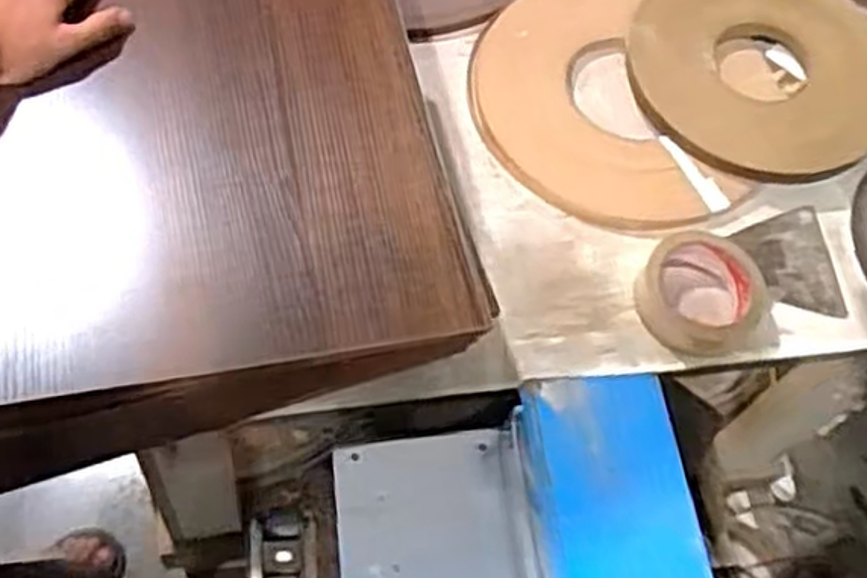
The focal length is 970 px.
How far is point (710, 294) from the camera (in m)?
0.819
